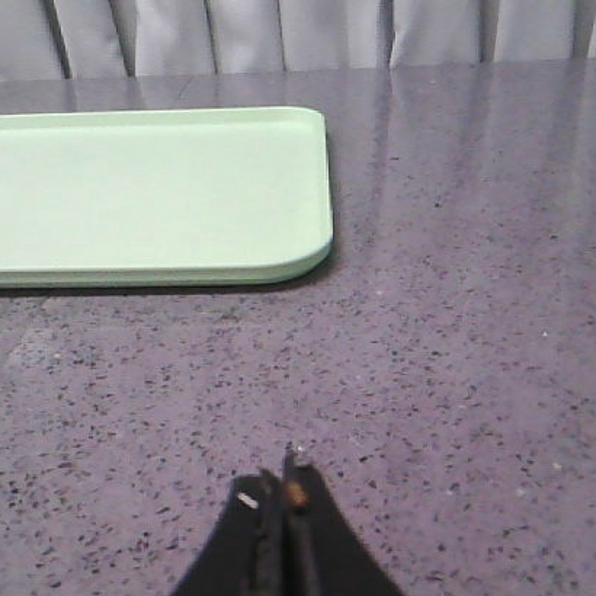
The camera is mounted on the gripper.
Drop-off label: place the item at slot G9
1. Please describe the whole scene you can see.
A pale green tray with rounded corners sits on a speckled, purplish surface, partly cut off at the left. Pale, pleated-looking material runs along the back, and the dark tips of my gripper show at the bottom.
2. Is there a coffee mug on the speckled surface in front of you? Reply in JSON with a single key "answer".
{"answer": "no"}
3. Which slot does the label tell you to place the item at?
Slot G9
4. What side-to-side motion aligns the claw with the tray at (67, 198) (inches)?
left by 4.8 in
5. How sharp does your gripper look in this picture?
Blurry and out of focus
